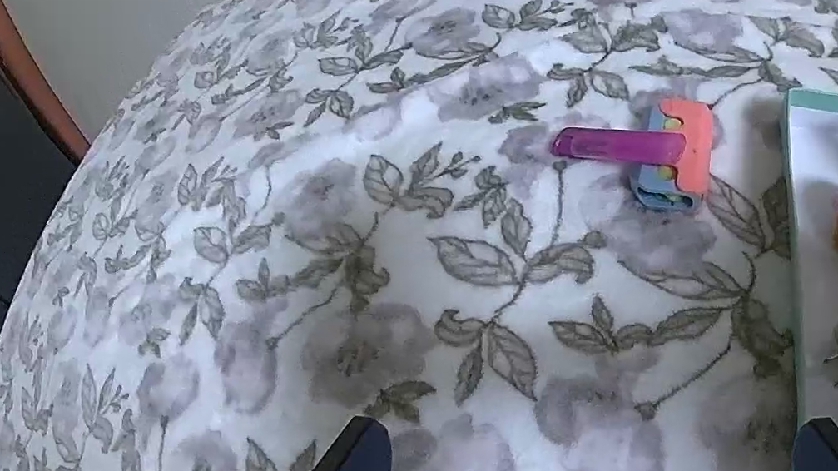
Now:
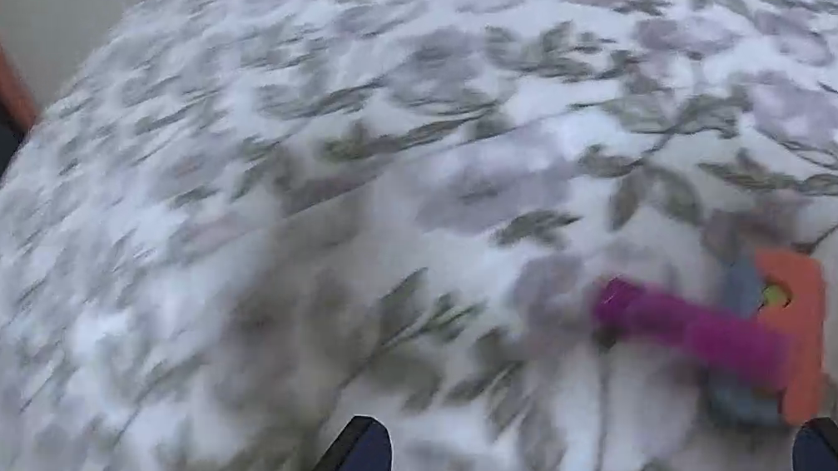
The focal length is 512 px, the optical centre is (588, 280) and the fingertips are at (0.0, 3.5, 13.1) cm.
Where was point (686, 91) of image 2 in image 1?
[619, 23]
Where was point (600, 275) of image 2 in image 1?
[558, 132]
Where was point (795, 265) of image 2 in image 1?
[686, 106]
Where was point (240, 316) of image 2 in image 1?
[312, 188]
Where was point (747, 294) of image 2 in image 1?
[652, 125]
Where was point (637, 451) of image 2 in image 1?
[582, 226]
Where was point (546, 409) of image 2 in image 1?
[520, 208]
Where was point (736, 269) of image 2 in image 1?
[648, 118]
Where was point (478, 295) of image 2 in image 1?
[479, 150]
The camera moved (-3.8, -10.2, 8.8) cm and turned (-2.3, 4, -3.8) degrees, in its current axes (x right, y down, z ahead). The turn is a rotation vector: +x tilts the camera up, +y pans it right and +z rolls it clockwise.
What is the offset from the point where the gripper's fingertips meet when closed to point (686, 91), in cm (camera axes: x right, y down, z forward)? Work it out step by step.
Same point in image 1: (619, 23)
Lens distortion: too large to triangulate
Depth: about 24.3 cm
Right of the camera: about 4.9 cm
Down from the camera: about -9.5 cm
Offset = (right, down, depth) - fingertips = (4.9, -9.5, 24.3) - (0.0, 3.5, 13.1) = (4.9, -13.0, 11.2) cm
Between the fingers? no
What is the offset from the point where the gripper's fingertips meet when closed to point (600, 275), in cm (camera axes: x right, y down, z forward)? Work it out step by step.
Same point in image 1: (558, 132)
Lens distortion: small
With the camera's turn undone = (558, 132) rotated by (2.3, -4, 3.8) degrees = (532, 106)
Disparity in y = 106 - 275 = -169 px
Pixels from centre = 106 - 280 = -174 px
Depth = (focal length * move down - pixels from centre * move ahead) / disparity = (512 * (-10.2) - (-174) * 8.8) / (-169) = (-5222.4 - (-1531.2)) / (-169) = -3691.2 / (-169) = 21.8 cm
Right of the camera = (x - centre x) * depth / focal length = (600 - 588) * 21.8 / 512 = 0.5 cm
Down from the camera = (y - centre y) * depth / focal length = (275 - 280) * 21.8 / 512 = -0.2 cm
Offset = (right, down, depth) - fingertips = (0.5, -0.2, 21.8) - (0.0, 3.5, 13.1) = (0.5, -3.7, 8.7) cm
Between the fingers? no
